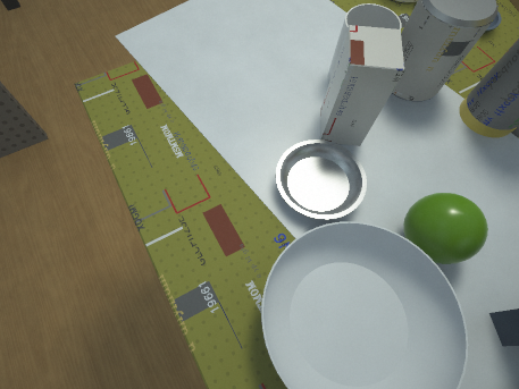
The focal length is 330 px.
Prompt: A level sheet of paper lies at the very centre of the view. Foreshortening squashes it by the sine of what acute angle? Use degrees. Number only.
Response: 64

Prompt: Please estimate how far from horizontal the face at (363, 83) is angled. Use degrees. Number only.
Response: 90

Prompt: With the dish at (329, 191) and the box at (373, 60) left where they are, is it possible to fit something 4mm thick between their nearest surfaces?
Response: Yes.

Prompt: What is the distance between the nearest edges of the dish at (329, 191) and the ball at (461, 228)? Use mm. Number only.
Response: 43

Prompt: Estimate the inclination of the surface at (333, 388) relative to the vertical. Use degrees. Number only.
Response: 58

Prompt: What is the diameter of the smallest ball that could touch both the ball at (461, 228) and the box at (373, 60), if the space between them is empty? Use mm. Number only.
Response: 91

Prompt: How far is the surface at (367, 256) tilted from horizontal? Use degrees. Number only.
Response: 36

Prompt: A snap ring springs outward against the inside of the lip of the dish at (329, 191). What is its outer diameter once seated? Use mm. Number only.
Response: 87

